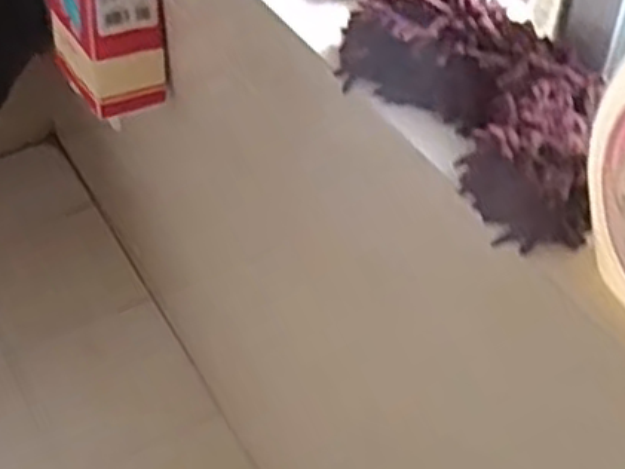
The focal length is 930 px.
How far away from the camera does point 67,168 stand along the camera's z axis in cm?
218.7

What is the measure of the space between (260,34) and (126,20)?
0.23 metres

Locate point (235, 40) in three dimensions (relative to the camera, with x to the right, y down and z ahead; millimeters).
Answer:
(-107, -269, 1277)

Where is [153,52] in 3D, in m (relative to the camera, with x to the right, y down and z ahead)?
(-0.196, -0.225, 1.137)

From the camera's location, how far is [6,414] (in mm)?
1667

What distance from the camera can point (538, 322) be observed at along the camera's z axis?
4.963 feet

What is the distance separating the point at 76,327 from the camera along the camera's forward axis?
5.913ft

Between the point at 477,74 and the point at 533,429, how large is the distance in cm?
93.3

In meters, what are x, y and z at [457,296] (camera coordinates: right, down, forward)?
(0.246, 0.104, 1.570)

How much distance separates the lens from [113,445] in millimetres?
1619

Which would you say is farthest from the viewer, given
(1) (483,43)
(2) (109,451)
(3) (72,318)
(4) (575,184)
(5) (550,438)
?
(3) (72,318)

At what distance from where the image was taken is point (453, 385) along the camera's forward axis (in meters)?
1.55

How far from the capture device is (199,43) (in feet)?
4.16

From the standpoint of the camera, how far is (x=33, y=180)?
219.6 centimetres

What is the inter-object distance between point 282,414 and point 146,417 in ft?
0.81

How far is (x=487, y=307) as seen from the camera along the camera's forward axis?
1.55 metres

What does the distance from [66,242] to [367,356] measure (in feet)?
2.63

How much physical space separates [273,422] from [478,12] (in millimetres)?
1075

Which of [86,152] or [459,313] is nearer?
[459,313]

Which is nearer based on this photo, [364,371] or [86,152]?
[364,371]

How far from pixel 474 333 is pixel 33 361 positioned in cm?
82.8

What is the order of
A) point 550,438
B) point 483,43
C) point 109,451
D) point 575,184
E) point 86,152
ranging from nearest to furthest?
1. point 575,184
2. point 483,43
3. point 550,438
4. point 109,451
5. point 86,152
